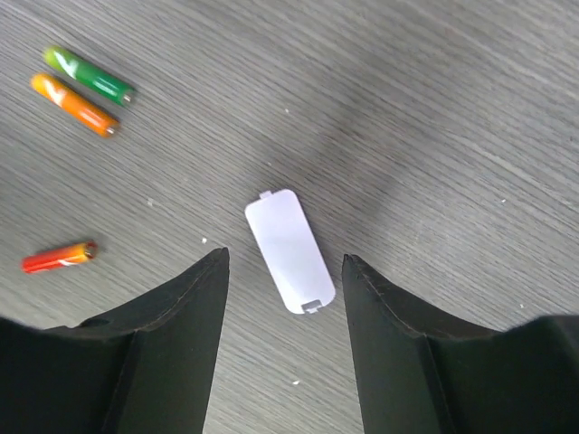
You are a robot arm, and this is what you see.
- point (282, 71) depth: 6.2 in.
- closer one (point (412, 362), point (434, 255)): Point (412, 362).
- nearer to lens (point (75, 387) / point (497, 287)): Point (75, 387).
- point (75, 387)–point (434, 255) distance: 6.1 in.
- depth reading for point (112, 15): 6.4 in.
- point (345, 44) distance to camera: 6.0 in.
- point (497, 287) to point (112, 15) straight line: 8.7 in.
